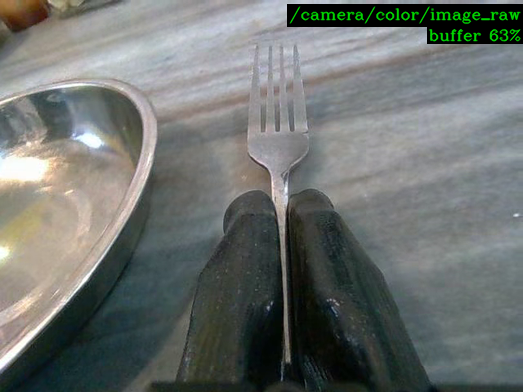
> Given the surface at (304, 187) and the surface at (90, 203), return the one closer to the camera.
surface at (304, 187)
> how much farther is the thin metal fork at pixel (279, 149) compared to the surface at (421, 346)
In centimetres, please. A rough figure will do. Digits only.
5
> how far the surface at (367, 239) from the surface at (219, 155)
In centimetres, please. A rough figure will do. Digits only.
7
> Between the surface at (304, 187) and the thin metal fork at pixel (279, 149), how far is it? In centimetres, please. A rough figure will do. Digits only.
2
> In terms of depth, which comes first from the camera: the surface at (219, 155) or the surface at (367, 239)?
surface at (367, 239)
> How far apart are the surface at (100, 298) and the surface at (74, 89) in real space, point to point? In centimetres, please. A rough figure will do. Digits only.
10
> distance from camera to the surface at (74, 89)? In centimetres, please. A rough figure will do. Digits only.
14
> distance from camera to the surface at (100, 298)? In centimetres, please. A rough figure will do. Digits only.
9
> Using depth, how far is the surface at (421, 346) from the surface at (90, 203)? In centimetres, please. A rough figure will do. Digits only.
13
